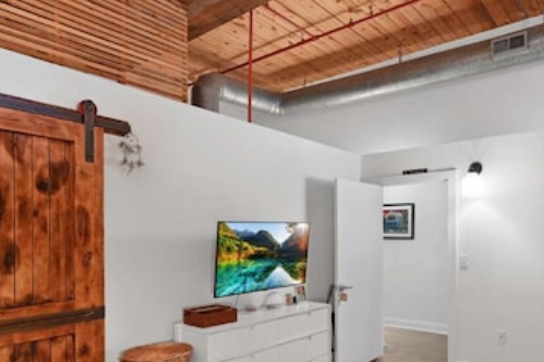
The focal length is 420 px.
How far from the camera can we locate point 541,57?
3508 millimetres

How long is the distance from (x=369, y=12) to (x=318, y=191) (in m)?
1.71

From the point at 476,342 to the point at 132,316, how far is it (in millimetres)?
3020

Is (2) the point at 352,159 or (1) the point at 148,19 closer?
(1) the point at 148,19

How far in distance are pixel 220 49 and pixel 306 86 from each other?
1.34 meters

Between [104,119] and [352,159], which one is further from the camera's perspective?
[352,159]

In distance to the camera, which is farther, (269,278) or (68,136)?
(269,278)

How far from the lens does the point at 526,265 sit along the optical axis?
3464mm

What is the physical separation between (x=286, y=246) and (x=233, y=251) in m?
0.54

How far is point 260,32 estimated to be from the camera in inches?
168

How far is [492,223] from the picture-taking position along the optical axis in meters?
3.72

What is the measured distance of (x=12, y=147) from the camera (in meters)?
2.33

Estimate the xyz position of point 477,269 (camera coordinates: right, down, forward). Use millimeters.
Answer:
(1966, 847, 3770)

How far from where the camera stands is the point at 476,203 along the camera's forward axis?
3849 mm

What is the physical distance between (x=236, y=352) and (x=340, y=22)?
3.02 metres

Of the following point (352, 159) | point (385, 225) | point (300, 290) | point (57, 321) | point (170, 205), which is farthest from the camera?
point (385, 225)

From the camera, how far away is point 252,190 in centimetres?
356

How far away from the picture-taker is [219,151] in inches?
131

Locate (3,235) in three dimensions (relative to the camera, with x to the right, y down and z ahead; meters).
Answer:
(-1.29, 0.28, 2.26)

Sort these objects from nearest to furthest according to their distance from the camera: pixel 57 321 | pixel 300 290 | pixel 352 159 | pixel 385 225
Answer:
pixel 57 321 < pixel 300 290 < pixel 352 159 < pixel 385 225

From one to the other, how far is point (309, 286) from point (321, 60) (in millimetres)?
2577

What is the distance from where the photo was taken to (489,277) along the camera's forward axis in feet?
12.1

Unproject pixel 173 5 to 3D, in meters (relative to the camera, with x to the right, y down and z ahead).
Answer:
(-0.75, -1.38, 3.61)
